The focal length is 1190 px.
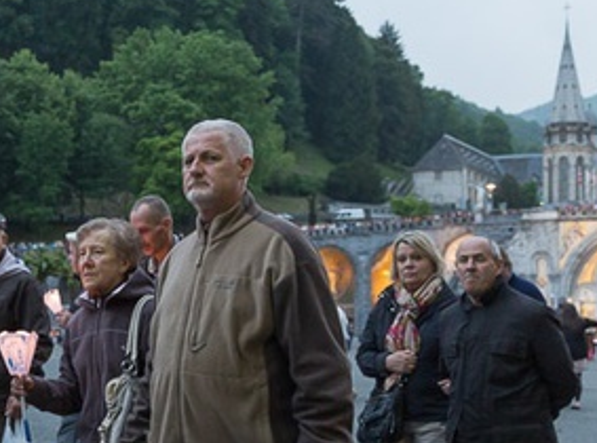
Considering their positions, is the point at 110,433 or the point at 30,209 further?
the point at 30,209

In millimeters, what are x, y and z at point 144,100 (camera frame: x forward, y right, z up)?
(65958, -8455, 6602)

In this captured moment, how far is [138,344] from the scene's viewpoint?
13.4 ft

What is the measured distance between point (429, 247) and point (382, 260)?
69.7 m

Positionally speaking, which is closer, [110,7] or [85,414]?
[85,414]

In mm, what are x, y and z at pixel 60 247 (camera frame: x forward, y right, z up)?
(45943, -9210, -1032)

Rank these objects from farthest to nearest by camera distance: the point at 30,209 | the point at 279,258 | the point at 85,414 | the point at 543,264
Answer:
the point at 543,264 > the point at 30,209 > the point at 85,414 > the point at 279,258

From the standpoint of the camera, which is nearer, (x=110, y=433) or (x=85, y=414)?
(x=110, y=433)

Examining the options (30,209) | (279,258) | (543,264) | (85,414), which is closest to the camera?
(279,258)

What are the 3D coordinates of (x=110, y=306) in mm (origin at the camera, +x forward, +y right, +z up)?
(5054, -801, -365)

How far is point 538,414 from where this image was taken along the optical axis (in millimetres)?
5167

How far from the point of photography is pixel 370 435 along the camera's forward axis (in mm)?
5737

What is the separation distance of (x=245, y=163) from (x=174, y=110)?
6226cm

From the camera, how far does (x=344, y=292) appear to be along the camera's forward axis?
254 ft

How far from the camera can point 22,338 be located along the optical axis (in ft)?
16.6

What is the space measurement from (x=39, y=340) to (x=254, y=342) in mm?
2590

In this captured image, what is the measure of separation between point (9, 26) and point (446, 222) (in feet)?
99.4

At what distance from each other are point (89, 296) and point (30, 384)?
0.45 metres

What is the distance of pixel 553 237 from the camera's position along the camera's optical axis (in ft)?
244

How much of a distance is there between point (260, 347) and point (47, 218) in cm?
5781

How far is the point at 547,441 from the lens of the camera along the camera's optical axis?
203 inches

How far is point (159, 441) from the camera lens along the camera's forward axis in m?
3.64

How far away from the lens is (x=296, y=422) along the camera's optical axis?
12.0 ft
